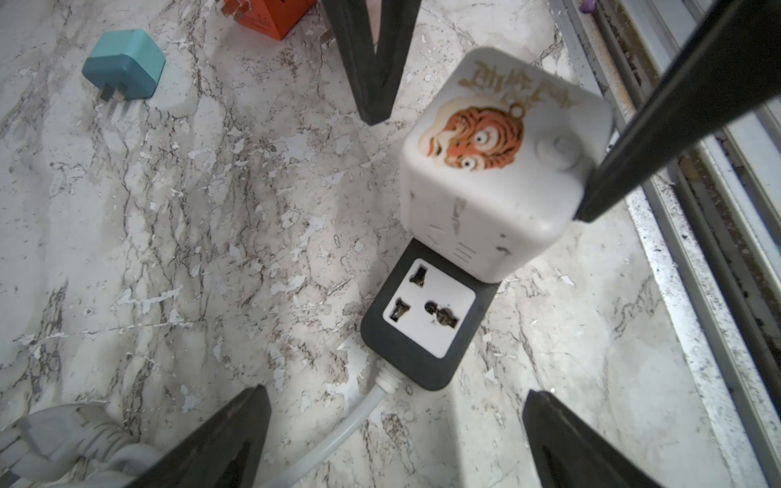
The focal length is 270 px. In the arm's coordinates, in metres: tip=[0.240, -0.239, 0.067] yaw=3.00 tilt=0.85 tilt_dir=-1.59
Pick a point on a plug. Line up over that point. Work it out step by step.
Plug: pixel (421, 321)
Going straight down, the gripper lands at: (409, 387)
Error right in the picture ~ 0.010 m
Error up in the picture ~ 0.030 m
Picture right, in the arm's axes = (cos(yaw), sin(yaw)) = (cos(3.00), sin(3.00)) = (-0.990, 0.141)
Picture up, in the arm's axes = (-sin(yaw), cos(yaw)) = (-0.141, -0.990)
Move = error right * picture right + error up * picture up = 0.010 * (-0.990, 0.141) + 0.030 * (-0.141, -0.990) = (-0.014, -0.028) m
New position = tip + move = (0.240, -0.239) + (-0.014, -0.028) = (0.226, -0.267) m
Distance to move = sqrt((-0.014)**2 + (-0.028)**2) = 0.031 m
Lined up before moving (within 0.02 m)? 0.031 >= 0.02, so no
